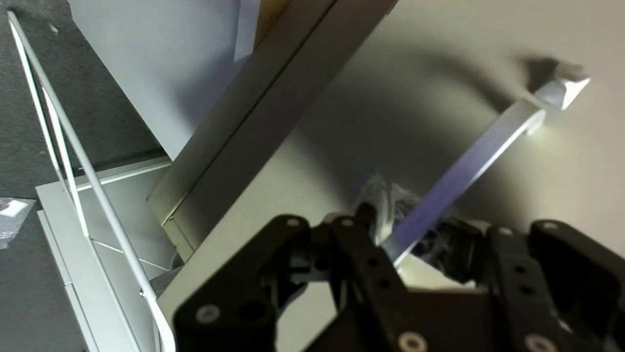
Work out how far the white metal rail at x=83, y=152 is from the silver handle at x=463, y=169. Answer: Approx. 23.9 in.
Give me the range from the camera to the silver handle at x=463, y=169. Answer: Approx. 5.3 in.
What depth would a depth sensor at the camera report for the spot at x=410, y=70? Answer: Approx. 7.9 in.
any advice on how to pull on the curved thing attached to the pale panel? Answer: close the fingers around the middle of the bar and pull steadily away from the panel without twisting.
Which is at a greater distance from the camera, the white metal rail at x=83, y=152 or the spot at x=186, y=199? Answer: The white metal rail at x=83, y=152.
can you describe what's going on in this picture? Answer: a black gripper is reaching in beside a shiny curved handle on a pale, flat panel. over on the left there's a thin white metal frame, some light-coloured furniture and a dark grey floor with a bit of clear plastic on it.
